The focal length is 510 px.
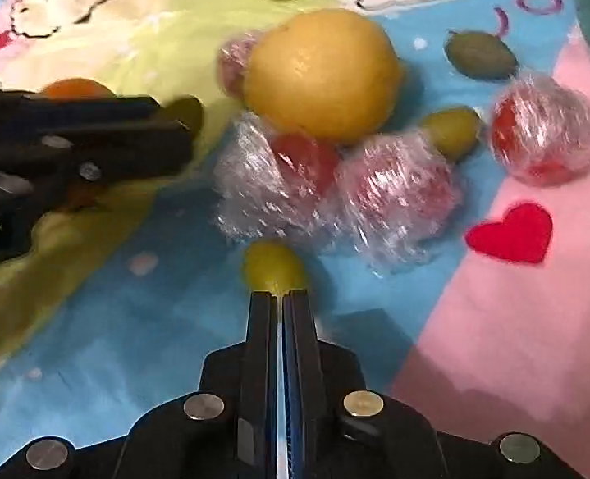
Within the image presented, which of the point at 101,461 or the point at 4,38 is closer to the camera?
the point at 101,461

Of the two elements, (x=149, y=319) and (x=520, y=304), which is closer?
(x=520, y=304)

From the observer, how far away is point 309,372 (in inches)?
3.56

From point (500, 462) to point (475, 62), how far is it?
0.15 meters

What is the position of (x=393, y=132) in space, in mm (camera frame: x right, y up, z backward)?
(37, 39, -183)

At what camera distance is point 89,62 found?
29.1 cm

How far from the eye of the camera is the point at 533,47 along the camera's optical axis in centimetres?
18.8

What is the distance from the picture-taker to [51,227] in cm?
20.8

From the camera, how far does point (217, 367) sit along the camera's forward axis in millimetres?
97

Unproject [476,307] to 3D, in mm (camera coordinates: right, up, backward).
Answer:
(52, -20, -138)

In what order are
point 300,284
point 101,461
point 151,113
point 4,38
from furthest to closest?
point 4,38
point 151,113
point 300,284
point 101,461

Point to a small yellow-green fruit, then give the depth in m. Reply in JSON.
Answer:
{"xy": [272, 267], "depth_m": 0.149}

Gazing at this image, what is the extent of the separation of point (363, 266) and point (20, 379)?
0.13 metres

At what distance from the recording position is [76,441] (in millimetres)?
144

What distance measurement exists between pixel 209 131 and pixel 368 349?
124 millimetres

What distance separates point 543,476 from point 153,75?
253 mm

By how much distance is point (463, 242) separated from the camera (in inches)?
5.98

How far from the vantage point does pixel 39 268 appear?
19.5cm
